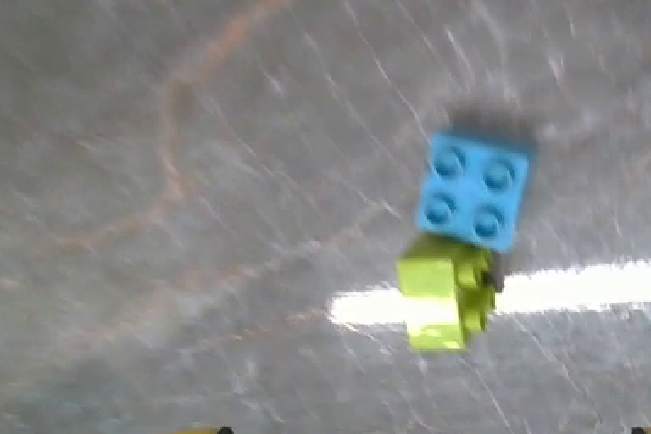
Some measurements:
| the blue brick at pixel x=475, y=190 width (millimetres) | 32 |
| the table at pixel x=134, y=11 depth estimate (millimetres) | 251 |
